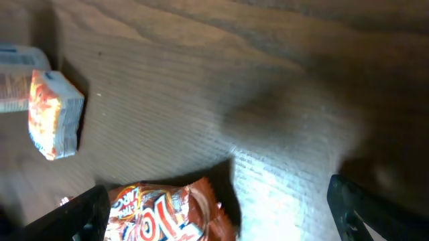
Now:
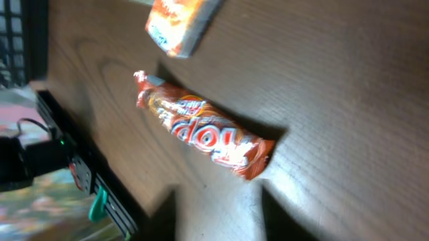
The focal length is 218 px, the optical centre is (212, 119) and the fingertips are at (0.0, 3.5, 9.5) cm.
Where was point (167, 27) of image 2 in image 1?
[39, 135]
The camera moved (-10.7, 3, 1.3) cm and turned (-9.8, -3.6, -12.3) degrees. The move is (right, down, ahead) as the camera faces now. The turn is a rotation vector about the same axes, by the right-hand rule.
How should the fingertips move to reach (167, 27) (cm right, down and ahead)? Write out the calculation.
Same point in image 1: (39, 135)
Lens distortion: small
Without the rotation = (39, 135) rotated by (9.8, 3.6, 12.3) degrees = (62, 63)
Parallax in x = 62 − 167 = -105 px
Pixels from centre = 62 − 212 = -150 px
Depth = (focal length × move right − pixels from centre × move ahead) ÷ parallax = (218 × (-10.7) − (-150) × 1.3) ÷ (-105) = (-2332.6 − (-195)) ÷ (-105) = -2137.6 ÷ (-105) = 20.4 cm
Right of the camera = (x − centre x) × depth ÷ focal length = (167 − 212) × 20.4 ÷ 218 = -4.2 cm
Down from the camera = (y − centre y) × depth ÷ focal length = (27 − 119) × 20.4 ÷ 218 = -8.6 cm
Offset = (right, down, depth) − fingertips = (-4.2, -8.6, 20.4) − (0.0, 3.5, 9.5) = (-4.2, -12.1, 10.9) cm
Between the fingers? no
